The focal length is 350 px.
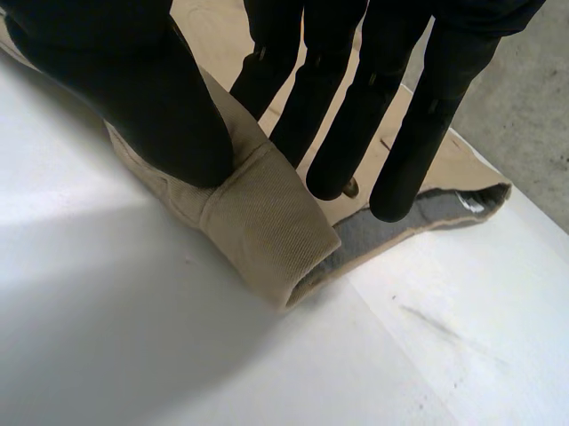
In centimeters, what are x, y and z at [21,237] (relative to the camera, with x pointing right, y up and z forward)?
(-9.7, -1.0, 13.0)

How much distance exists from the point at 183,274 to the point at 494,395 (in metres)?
0.173

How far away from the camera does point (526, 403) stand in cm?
19.2

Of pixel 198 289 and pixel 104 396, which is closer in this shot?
pixel 104 396

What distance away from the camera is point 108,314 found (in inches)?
4.96

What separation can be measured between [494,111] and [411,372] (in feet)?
1.879

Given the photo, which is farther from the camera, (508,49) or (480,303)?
(508,49)

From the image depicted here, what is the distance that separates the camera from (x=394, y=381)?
0.517 feet

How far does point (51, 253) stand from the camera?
0.131 meters

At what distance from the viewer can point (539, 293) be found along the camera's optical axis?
0.297 meters

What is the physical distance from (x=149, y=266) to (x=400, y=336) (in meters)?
0.125

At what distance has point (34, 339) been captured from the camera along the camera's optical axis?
0.368 feet

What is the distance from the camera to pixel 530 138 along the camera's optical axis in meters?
0.561

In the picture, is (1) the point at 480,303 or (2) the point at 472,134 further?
(2) the point at 472,134

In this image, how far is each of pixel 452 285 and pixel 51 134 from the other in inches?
9.72

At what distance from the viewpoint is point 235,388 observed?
0.127 m

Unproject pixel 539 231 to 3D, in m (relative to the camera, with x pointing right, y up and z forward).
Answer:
(0.331, -0.027, 0.445)

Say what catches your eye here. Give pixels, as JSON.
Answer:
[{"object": "ridge", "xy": [267, 231]}]
